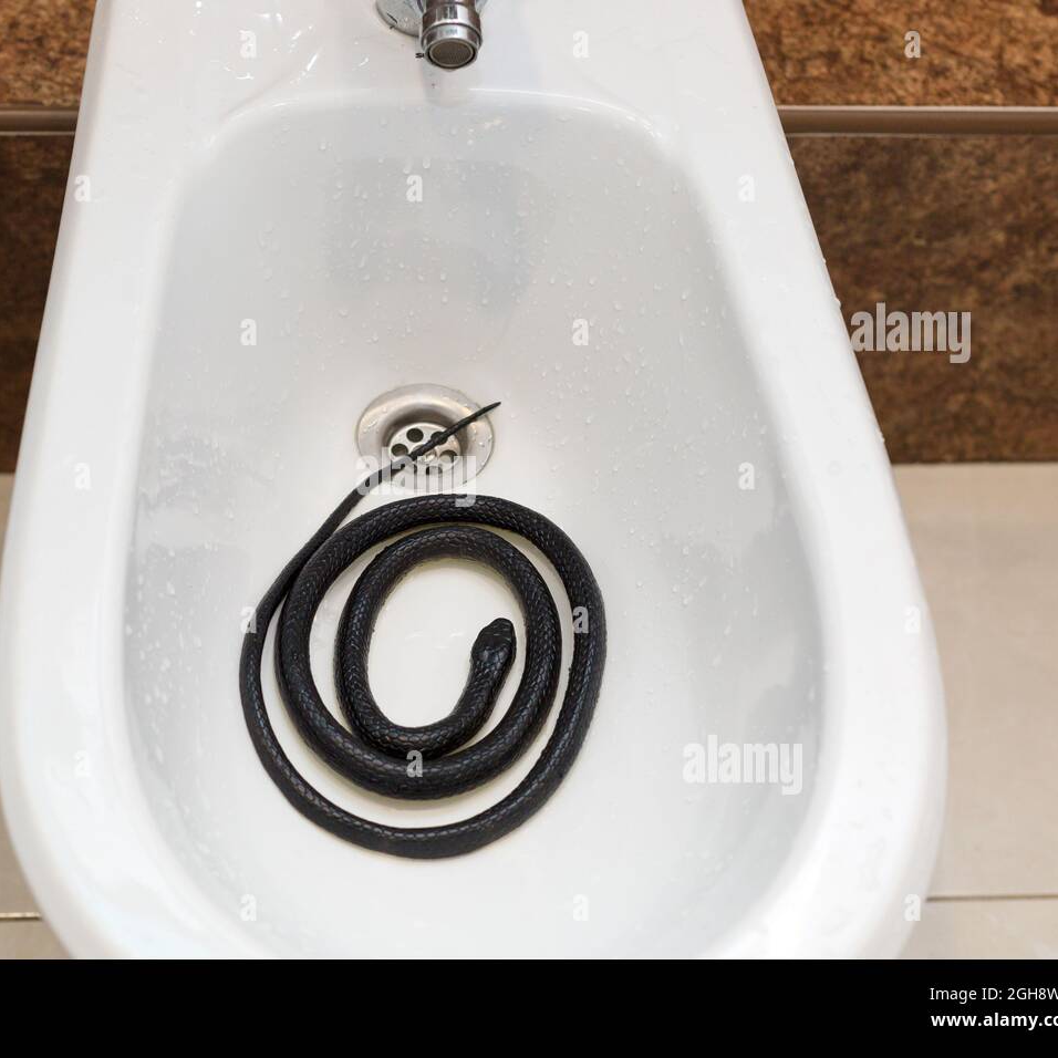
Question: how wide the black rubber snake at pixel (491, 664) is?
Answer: Approximately 0.152 m

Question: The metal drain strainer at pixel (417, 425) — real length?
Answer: Approximately 0.062 m

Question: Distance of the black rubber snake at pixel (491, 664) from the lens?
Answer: Approximately 1.009 m

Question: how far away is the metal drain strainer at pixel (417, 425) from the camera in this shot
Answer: Approximately 1.091 m

